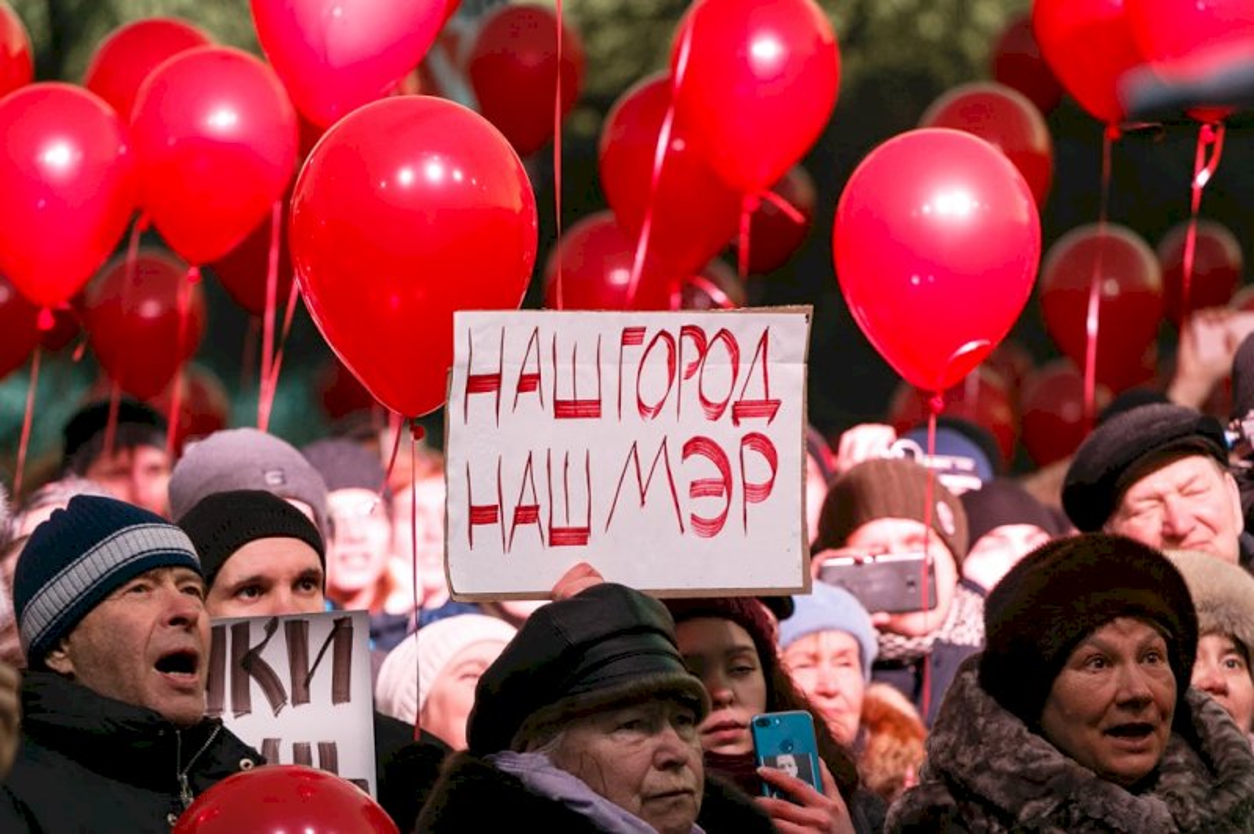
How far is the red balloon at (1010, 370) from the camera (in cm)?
1857.1
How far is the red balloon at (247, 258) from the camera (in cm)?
1467.3
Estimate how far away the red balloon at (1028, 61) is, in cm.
1662.2
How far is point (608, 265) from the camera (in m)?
13.827
